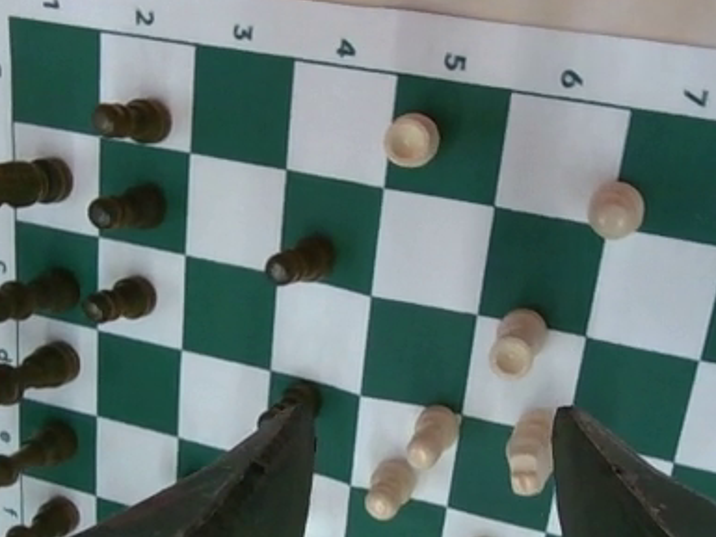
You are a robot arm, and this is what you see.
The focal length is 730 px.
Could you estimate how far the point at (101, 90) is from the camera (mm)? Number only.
278

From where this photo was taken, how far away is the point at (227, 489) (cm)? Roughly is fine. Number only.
10

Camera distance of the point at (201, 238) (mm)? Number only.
274

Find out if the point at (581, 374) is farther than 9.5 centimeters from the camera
yep

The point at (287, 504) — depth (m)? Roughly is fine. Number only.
0.12

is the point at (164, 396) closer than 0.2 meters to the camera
nope

